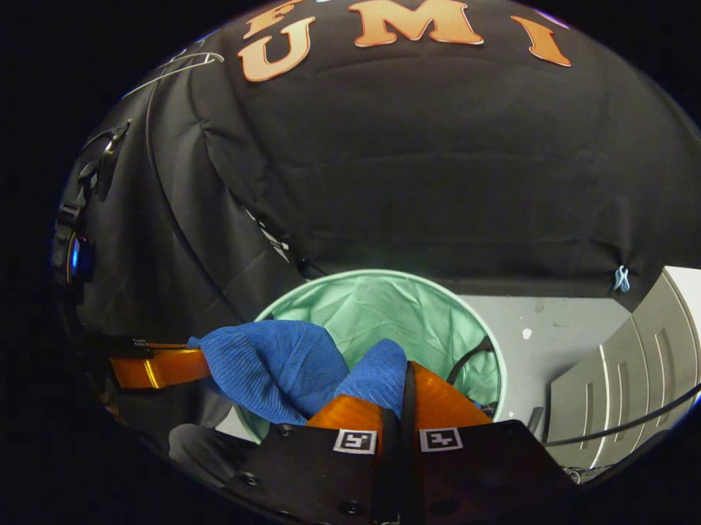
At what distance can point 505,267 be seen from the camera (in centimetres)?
74.7

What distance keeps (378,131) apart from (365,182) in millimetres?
190

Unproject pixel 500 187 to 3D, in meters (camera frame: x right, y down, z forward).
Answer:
(0.429, -0.258, 0.551)

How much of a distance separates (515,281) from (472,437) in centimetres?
96.7

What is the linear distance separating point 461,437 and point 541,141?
747mm

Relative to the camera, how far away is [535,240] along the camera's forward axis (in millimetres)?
620

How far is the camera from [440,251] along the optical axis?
2.595ft

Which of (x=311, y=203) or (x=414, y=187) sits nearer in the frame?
(x=414, y=187)

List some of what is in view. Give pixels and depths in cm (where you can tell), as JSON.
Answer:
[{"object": "blue garment", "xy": [275, 368]}, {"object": "green hamper", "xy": [392, 305]}, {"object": "grey floor", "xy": [553, 329], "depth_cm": 64.0}, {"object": "grey cabinet", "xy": [640, 364]}]

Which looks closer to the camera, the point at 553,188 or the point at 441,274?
the point at 553,188

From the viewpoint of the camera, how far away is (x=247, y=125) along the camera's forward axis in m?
0.618

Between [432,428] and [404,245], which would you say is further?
[404,245]

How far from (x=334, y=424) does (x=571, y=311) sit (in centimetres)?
109.9

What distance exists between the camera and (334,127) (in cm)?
57.9

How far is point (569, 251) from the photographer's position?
0.584m

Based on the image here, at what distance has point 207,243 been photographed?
830 mm

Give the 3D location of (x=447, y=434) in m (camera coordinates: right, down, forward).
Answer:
(0.031, 0.072, 0.057)

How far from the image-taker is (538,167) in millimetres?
456
